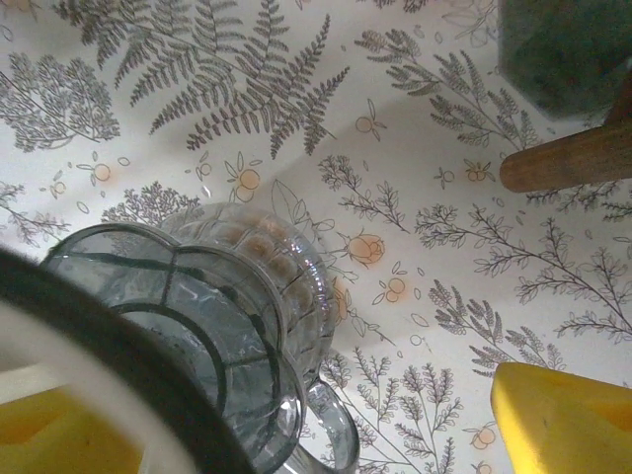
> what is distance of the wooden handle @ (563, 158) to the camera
143 millimetres
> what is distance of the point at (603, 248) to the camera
204 millimetres
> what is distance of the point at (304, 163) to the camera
205 millimetres
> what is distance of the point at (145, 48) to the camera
203 millimetres
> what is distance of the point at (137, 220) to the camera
211 millimetres
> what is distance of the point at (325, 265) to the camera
210 millimetres
